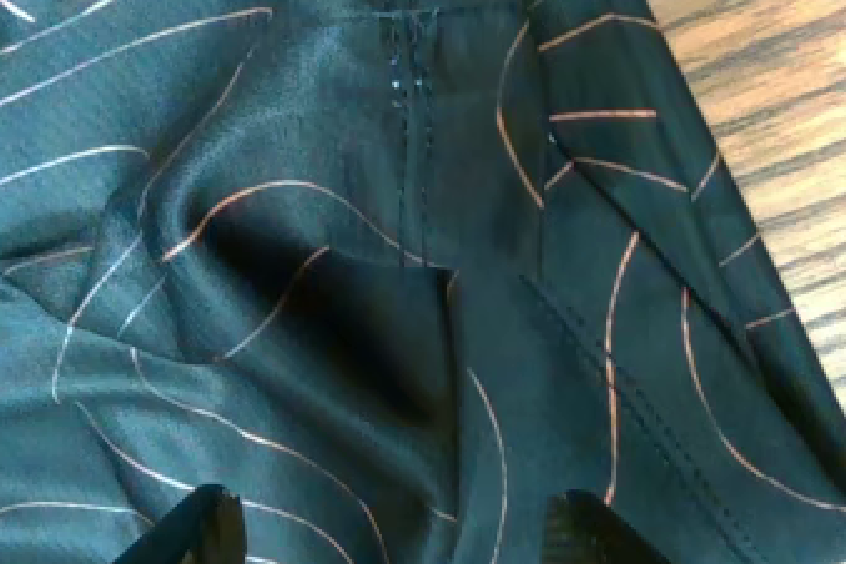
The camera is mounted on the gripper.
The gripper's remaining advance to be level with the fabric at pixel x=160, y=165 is 5.5 centimetres.
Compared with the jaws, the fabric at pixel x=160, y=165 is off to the left.
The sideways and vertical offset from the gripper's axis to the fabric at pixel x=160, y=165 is 3.8 centimetres left and 2.5 centimetres up.
